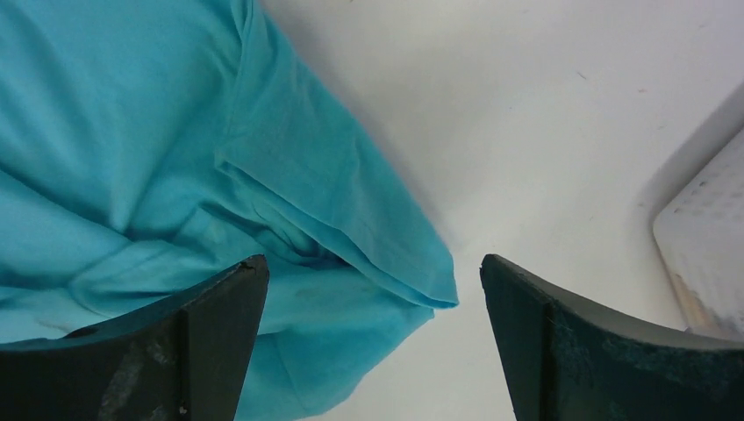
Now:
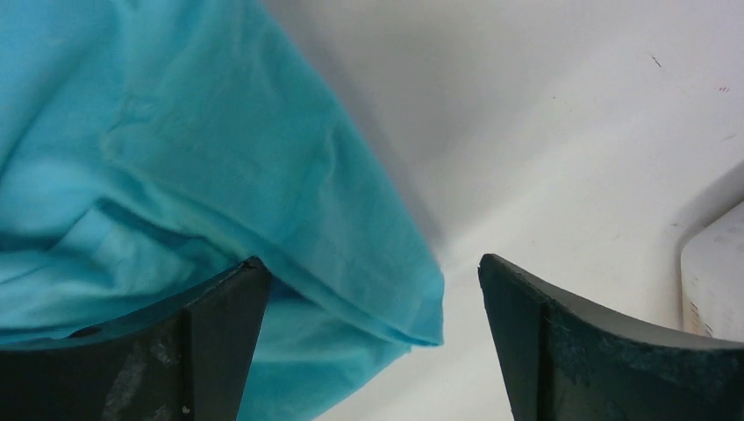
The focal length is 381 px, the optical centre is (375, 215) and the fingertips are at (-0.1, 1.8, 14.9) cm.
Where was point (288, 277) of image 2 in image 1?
[336, 247]
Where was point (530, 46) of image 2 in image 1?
[485, 74]
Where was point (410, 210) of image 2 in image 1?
[416, 199]
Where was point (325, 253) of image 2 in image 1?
[360, 231]
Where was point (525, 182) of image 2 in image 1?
[502, 174]
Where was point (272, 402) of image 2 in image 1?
[329, 360]
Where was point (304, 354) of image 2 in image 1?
[349, 317]
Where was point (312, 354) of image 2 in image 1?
[355, 317]
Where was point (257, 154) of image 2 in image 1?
[308, 158]
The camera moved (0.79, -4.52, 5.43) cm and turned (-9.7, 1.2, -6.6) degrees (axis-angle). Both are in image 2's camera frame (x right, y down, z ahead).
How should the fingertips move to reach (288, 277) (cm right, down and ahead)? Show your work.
In image 1: (336, 247)
Lens distortion: small
Without the rotation = (336, 247) rotated by (9.7, -1.2, 6.6) degrees = (328, 177)
Parallax in y = 177 - 277 = -100 px
Pixels from centre = 177 - 215 = -38 px
Depth = (focal length * move down - pixels from centre * move ahead) / parallax = (381 * (-4.52) - (-38) * 5.43) / (-100) = (-1722.12 - (-206.34)) / (-100) = -1515.78 / (-100) = 15.2 cm
Right of the camera = (x - centre x) * depth / focal length = (288 - 375) * 15.2 / 381 = -3.5 cm
Down from the camera = (y - centre y) * depth / focal length = (277 - 215) * 15.2 / 381 = 2.5 cm
Offset = (right, down, depth) - fingertips = (-3.5, 2.5, 15.2) - (-0.1, 1.8, 14.9) = (-3.4, 0.7, 0.3) cm
Between the fingers? maybe
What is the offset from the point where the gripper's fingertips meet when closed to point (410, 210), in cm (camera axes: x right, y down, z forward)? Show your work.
In image 1: (416, 199)
Lens distortion: small
Without the rotation = (416, 199) rotated by (9.7, -1.2, 6.6) degrees = (414, 138)
Parallax in y = 138 - 210 = -72 px
Pixels from centre = 138 - 215 = -77 px
Depth = (focal length * move down - pixels from centre * move ahead) / parallax = (381 * (-4.52) - (-77) * 5.43) / (-72) = (-1722.12 - (-418.11)) / (-72) = -1304.01 / (-72) = 18.1 cm
Right of the camera = (x - centre x) * depth / focal length = (410 - 375) * 18.1 / 381 = 1.7 cm
Down from the camera = (y - centre y) * depth / focal length = (210 - 215) * 18.1 / 381 = -0.2 cm
Offset = (right, down, depth) - fingertips = (1.7, -0.2, 18.1) - (-0.1, 1.8, 14.9) = (1.8, -2.0, 3.2) cm
Between the fingers? no
